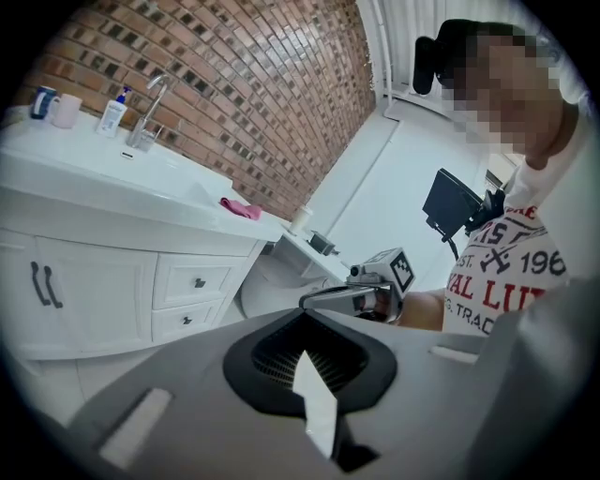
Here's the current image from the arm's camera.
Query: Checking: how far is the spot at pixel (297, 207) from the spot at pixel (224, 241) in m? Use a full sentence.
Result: The spot at pixel (297, 207) and the spot at pixel (224, 241) sit about 1.37 m from each other.
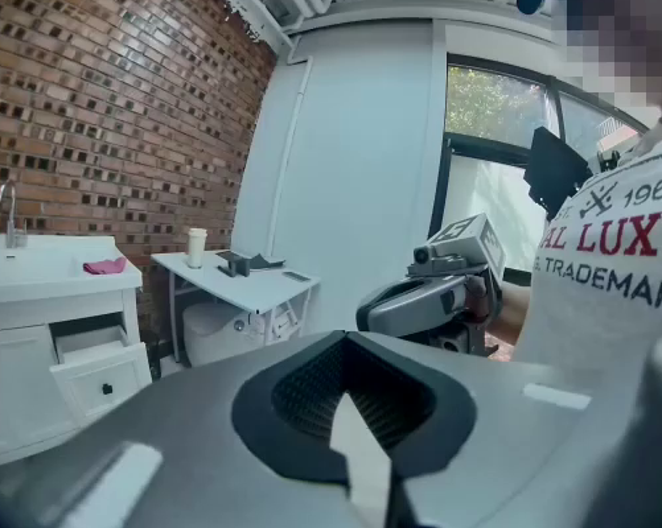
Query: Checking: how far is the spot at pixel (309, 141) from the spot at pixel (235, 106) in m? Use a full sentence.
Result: The spot at pixel (309, 141) and the spot at pixel (235, 106) sit about 0.82 m from each other.
